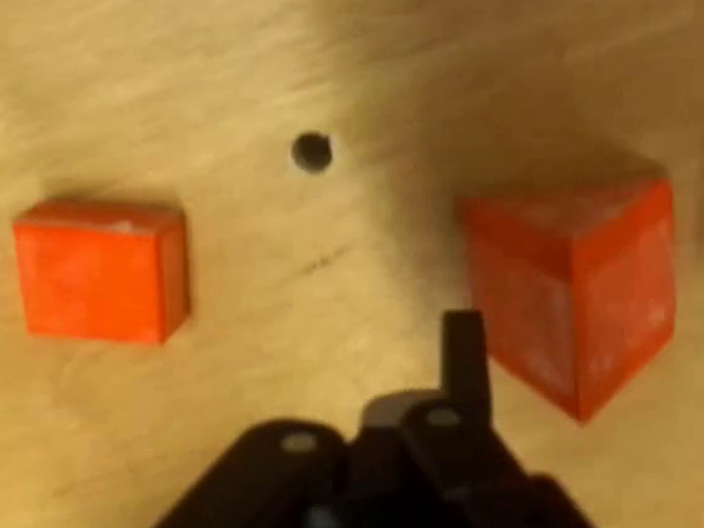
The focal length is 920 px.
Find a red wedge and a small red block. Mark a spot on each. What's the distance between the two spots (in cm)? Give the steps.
Red wedge: pixel (574, 275), depth ≈ 16.9 cm
Small red block: pixel (89, 279), depth ≈ 20.1 cm
Difference across the image ≈ 10.2 cm
Depth difference = 20.1 − 16.9 = 3.2 cm
Distance = √(difference across the image² + depth difference²) = √(10.2² + 3.2²) = 10.7 cm
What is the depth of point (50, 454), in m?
0.241
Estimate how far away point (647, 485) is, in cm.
23.4
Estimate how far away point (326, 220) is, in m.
0.210
